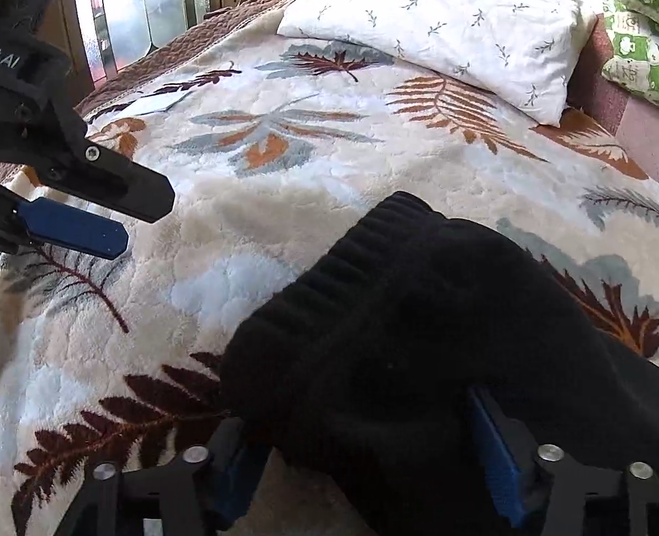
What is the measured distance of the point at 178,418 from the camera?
10.9 centimetres

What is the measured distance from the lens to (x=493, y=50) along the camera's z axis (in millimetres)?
273

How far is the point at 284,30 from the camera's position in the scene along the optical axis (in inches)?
16.09

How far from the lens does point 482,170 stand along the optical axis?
0.725ft

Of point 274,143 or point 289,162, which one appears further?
point 274,143

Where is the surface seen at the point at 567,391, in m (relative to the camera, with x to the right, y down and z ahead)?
(0.081, 0.041, 0.089)

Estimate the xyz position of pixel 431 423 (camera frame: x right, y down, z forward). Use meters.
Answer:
(0.031, 0.048, 0.094)

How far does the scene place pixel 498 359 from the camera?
99 mm

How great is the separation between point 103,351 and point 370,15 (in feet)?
1.366

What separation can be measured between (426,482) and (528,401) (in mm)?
44

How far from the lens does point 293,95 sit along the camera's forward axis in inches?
11.96

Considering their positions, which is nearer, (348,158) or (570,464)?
(570,464)

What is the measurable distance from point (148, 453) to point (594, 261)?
0.850 feet

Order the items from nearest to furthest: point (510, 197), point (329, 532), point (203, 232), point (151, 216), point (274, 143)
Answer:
point (329, 532) < point (151, 216) < point (203, 232) < point (510, 197) < point (274, 143)

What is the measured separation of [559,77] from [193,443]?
42.5cm

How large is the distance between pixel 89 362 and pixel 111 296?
0.037m

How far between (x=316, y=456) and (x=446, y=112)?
0.301 meters

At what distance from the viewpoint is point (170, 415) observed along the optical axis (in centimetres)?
11.0

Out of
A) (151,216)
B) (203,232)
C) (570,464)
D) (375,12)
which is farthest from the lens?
(375,12)

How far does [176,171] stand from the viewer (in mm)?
213

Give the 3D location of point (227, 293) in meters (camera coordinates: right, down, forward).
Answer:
(-0.045, 0.010, 0.145)

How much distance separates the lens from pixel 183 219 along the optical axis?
17.4 centimetres

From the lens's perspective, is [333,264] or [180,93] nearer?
[333,264]
